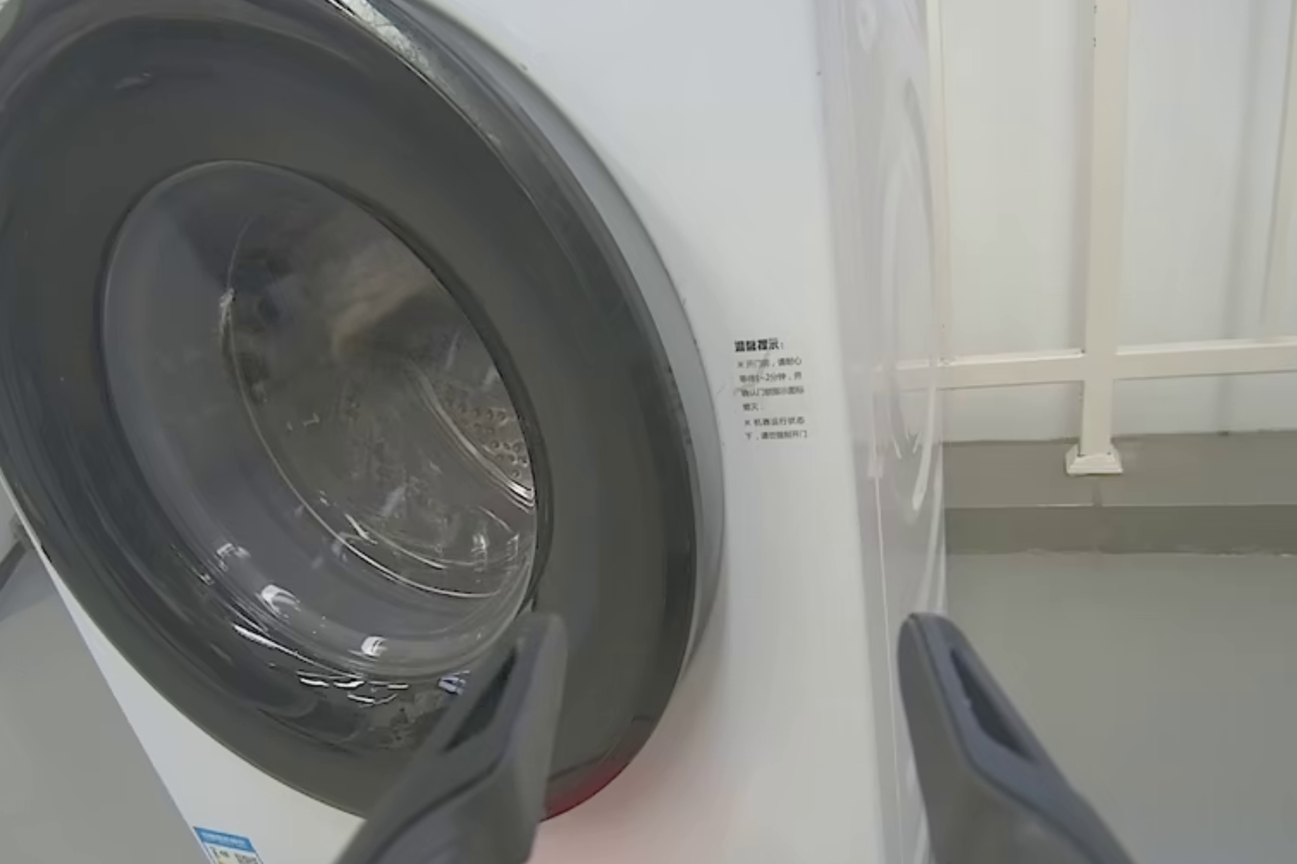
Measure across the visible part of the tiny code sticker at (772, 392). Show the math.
Physical size ~ 4.4 cm
Edges: (769, 336), (775, 441)
Size in pixels = sqrt((775 - 769)**2 + (441 - 336)**2) = 105 px
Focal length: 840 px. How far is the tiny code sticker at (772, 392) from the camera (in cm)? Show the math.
Depth = focal length * physical size / size in pixels = 840 * 4.4 / 105 = 35.2 cm
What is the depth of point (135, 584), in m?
0.50
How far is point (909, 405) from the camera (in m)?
0.50
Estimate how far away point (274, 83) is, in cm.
32.9
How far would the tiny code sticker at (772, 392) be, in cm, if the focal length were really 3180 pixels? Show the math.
Depth = focal length * physical size / size in pixels = 3180 * 4.4 / 105 = 133.3 cm
